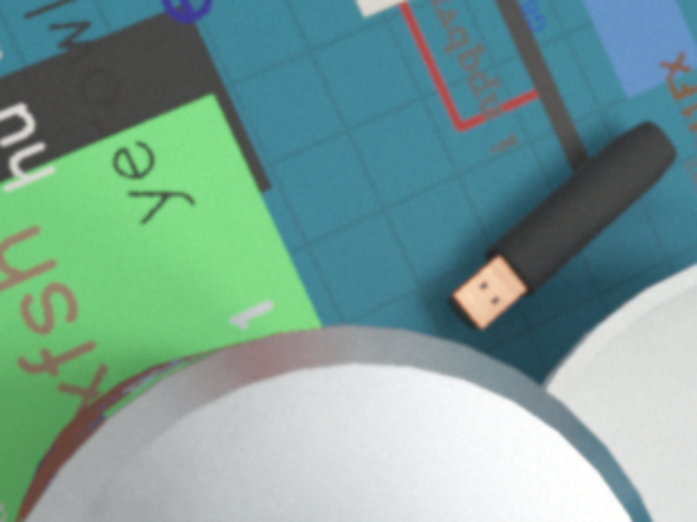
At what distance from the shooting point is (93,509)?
117 mm

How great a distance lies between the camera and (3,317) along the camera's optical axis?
0.732 ft

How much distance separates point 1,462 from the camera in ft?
0.723

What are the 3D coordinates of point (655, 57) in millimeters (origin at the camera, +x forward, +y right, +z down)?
(257, 63, -42)

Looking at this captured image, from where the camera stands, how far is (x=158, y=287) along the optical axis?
23.0 centimetres

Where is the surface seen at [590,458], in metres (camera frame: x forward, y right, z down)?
(0.129, 0.025, 0.021)

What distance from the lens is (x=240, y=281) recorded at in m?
0.233

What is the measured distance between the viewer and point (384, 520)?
0.403 feet

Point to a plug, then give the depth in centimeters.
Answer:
(565,222), 23.6 centimeters

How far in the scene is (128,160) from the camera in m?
0.231

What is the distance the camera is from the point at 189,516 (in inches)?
4.67
